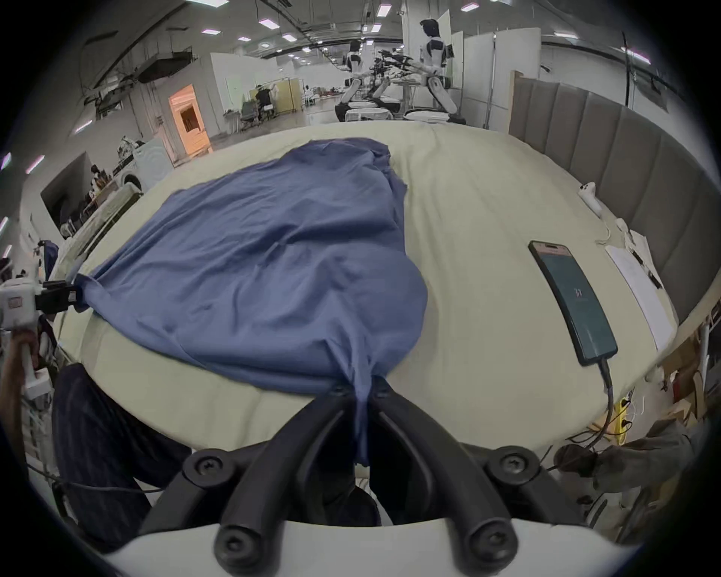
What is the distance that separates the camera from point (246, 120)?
459.9 cm

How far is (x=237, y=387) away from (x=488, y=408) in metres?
0.20

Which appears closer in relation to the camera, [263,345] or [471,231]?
[263,345]

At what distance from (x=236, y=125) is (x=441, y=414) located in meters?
7.92

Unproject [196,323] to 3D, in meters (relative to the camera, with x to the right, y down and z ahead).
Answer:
(-0.162, 0.035, 0.170)

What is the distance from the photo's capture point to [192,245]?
0.830 ft

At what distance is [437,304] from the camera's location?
7.00 inches

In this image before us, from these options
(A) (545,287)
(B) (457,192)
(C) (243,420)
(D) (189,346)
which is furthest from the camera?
(B) (457,192)

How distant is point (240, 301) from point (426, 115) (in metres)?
2.60

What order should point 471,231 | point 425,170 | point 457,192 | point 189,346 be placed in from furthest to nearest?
point 425,170 → point 457,192 → point 471,231 → point 189,346

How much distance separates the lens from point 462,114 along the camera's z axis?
108.45 inches

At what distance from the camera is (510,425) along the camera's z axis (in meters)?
0.11

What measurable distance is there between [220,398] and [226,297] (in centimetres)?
9.7

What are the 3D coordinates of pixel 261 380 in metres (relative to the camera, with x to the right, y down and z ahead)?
(-0.074, 0.069, 0.140)

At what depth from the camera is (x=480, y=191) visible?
29.9 centimetres

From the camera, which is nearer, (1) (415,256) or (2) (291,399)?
(2) (291,399)

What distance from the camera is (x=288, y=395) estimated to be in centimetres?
13.0

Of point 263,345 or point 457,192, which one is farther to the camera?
point 457,192

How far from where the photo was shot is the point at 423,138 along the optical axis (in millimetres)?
522

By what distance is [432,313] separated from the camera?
17.2cm

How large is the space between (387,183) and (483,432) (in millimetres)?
290

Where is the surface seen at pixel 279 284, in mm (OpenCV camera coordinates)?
(-77, -4, 193)

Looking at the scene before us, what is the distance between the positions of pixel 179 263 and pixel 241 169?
0.34 metres
